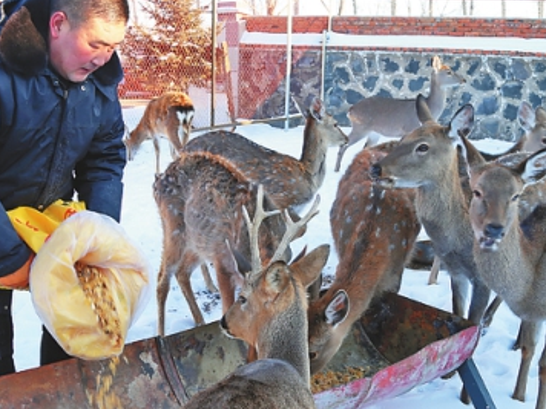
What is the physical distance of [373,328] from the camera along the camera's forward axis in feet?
14.4

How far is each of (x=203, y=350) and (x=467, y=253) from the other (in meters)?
1.79

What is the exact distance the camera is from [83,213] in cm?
282

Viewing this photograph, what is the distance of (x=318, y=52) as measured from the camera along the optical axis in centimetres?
1469

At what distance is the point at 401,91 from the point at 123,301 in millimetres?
11814

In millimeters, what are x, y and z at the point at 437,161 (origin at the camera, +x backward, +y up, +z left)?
(-4527, 265, -1021)

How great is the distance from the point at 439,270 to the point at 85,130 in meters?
4.18

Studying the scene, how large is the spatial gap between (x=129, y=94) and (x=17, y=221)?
998 centimetres

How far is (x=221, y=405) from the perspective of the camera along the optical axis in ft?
7.19

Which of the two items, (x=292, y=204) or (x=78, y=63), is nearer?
(x=78, y=63)

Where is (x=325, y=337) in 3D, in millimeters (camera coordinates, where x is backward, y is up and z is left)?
(-3515, -649, -258)

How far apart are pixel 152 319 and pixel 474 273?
232 centimetres

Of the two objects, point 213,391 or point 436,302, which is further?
point 436,302

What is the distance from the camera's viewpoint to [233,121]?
12.6 metres

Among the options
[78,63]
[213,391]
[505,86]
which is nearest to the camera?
[213,391]

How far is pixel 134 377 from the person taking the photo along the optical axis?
11.4ft

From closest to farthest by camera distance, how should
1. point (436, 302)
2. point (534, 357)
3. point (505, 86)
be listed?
point (534, 357) → point (436, 302) → point (505, 86)

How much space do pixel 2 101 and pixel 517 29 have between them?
12.4 metres

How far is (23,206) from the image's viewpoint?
2986 millimetres

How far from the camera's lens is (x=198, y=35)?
13466mm

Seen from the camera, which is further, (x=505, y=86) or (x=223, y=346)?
(x=505, y=86)

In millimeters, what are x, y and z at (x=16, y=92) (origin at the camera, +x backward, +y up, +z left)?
(-2686, 408, 940)

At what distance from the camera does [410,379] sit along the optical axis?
3.39 metres
